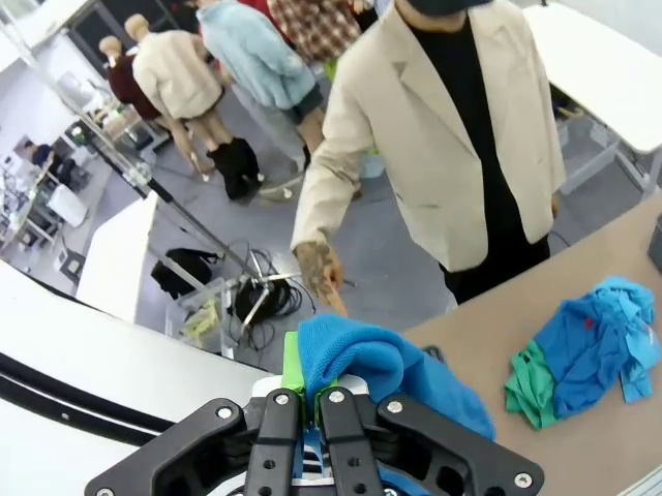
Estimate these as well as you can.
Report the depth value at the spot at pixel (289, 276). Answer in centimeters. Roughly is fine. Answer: 225
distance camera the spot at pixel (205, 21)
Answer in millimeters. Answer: 1479
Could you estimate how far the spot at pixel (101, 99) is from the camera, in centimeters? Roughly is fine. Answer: 440
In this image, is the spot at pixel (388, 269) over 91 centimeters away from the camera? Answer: Yep.
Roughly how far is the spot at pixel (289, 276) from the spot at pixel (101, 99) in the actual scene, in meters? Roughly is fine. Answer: 4.35
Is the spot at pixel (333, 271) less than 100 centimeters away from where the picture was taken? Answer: Yep.
